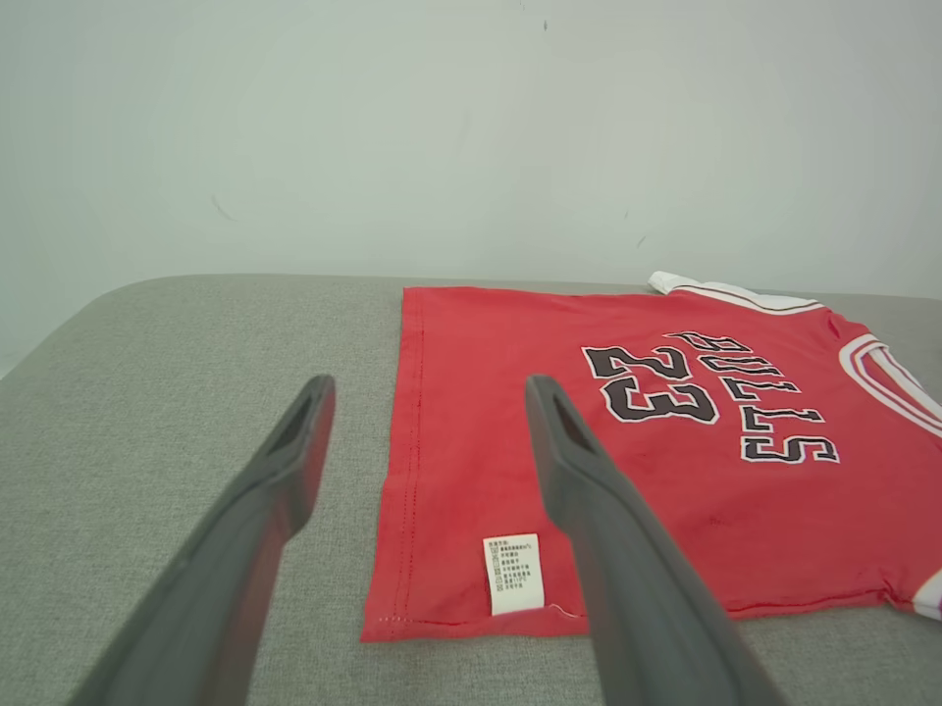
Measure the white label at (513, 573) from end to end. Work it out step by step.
Actual span: about 2.5 cm
Endpoints: (488, 577), (540, 570)
Span in the image = sqrt((540 - 488)^2 + (577 - 570)^2) = 52 px
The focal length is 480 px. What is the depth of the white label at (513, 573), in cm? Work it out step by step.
Distance from the camera = focal length * actual span / span in the image = 480 * 2.5 / 52 = 23.1 cm
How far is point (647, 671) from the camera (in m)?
0.06
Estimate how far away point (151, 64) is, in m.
0.53
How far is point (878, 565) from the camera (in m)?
0.23
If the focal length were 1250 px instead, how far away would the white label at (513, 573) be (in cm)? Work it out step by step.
Distance from the camera = focal length * actual span / span in the image = 1250 * 2.5 / 52 = 60.1 cm
